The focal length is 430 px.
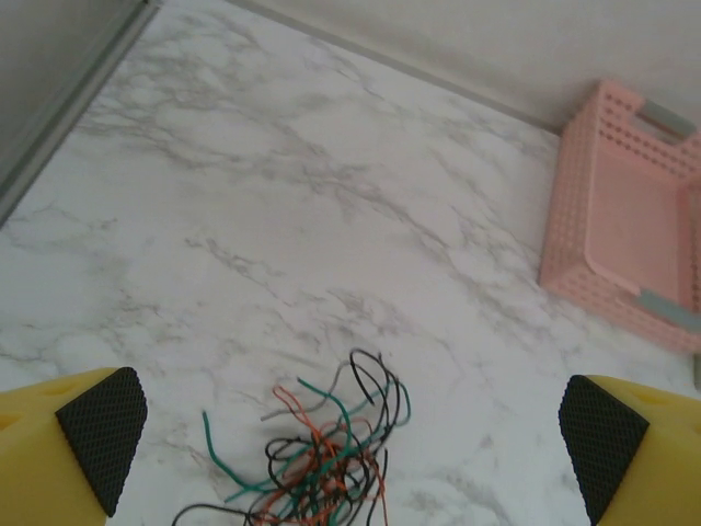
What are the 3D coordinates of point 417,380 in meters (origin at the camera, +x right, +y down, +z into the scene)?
(0.065, 0.111, 0.399)

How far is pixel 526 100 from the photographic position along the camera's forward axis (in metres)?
0.592

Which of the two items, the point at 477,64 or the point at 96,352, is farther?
the point at 477,64

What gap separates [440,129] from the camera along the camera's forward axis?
53.9 cm

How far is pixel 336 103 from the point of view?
51.2 cm

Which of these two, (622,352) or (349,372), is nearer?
(349,372)

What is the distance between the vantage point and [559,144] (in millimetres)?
587

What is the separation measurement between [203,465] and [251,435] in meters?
0.041

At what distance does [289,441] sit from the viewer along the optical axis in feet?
1.125

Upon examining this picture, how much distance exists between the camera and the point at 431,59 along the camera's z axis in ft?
1.873

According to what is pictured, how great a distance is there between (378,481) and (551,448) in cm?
17.8

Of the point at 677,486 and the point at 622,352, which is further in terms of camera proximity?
the point at 622,352

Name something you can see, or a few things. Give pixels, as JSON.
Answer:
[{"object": "cables", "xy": [323, 466]}]

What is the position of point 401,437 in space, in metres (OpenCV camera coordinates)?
(0.046, 0.154, 0.374)

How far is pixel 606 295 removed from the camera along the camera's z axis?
0.439 m

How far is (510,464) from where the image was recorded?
1.280 feet

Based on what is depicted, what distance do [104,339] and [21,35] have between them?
29.7cm

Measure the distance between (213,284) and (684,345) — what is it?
0.504 meters
